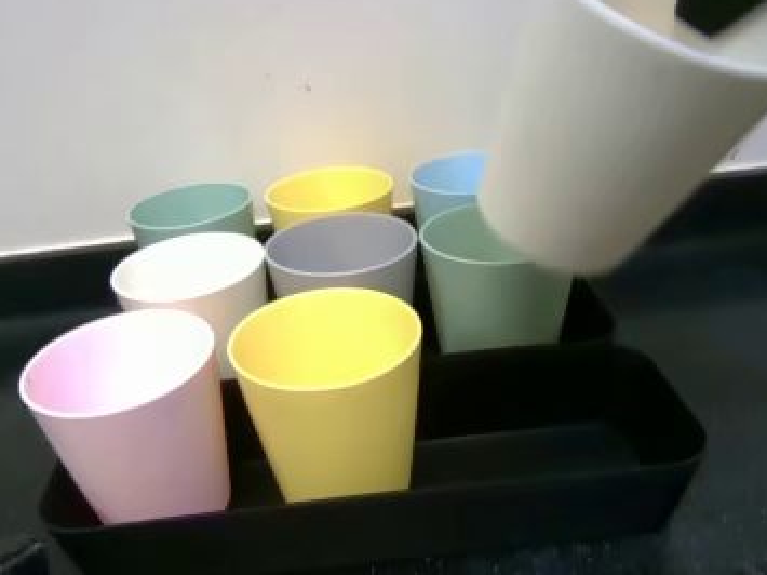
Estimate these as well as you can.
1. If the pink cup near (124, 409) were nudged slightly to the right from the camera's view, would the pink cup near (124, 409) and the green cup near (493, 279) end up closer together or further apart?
closer together
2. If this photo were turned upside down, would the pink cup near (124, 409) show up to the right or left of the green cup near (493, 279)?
right
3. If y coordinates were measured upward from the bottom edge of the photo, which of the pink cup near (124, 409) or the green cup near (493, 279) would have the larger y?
the green cup
